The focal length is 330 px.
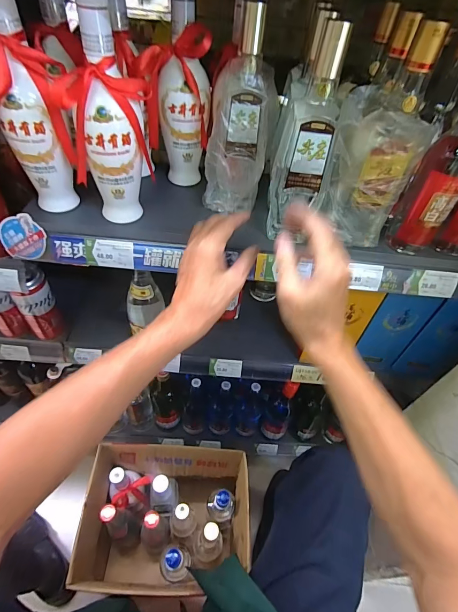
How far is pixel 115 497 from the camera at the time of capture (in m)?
0.78

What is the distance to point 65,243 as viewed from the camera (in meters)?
0.48

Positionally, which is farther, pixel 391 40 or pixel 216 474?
pixel 216 474

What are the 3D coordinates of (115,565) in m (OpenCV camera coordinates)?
(-0.287, 0.654, 0.839)

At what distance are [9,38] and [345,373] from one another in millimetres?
510

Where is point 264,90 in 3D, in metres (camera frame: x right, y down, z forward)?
(0.045, -0.278, 0.430)

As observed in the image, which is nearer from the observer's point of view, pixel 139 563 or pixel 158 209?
pixel 158 209

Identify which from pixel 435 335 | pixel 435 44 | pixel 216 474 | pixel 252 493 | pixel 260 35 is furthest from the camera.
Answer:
pixel 252 493

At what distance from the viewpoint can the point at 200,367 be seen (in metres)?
0.73

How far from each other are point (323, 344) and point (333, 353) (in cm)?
1.3

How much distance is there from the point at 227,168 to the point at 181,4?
0.20 m

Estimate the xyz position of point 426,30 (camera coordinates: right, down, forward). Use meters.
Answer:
(0.203, -0.283, 0.342)

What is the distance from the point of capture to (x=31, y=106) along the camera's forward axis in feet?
1.30

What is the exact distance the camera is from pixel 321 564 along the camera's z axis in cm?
46.5

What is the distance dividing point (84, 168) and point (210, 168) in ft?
0.58

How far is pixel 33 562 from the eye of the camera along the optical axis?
2.399 feet

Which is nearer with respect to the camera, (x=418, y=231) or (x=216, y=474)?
(x=418, y=231)

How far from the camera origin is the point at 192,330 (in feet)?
1.19

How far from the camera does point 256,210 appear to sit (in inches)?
21.39

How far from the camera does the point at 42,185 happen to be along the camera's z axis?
47.1cm

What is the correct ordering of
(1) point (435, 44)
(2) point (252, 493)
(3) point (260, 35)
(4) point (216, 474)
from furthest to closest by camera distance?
(2) point (252, 493), (4) point (216, 474), (3) point (260, 35), (1) point (435, 44)

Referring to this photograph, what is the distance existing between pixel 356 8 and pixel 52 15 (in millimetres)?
489

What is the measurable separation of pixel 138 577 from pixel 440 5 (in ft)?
4.45
